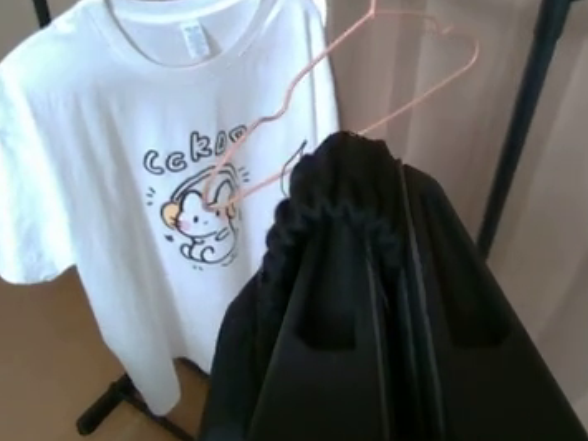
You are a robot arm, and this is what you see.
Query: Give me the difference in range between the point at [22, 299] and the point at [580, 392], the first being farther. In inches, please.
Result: Approx. 27.1in.
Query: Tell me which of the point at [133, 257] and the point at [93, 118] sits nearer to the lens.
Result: The point at [93, 118].
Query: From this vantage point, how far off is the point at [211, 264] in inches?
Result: Approx. 36.1in.
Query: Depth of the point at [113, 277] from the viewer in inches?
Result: Approx. 31.9in.
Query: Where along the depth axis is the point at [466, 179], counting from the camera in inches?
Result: Approx. 34.5in.
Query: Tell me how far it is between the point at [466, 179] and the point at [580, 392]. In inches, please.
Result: Approx. 18.7in.
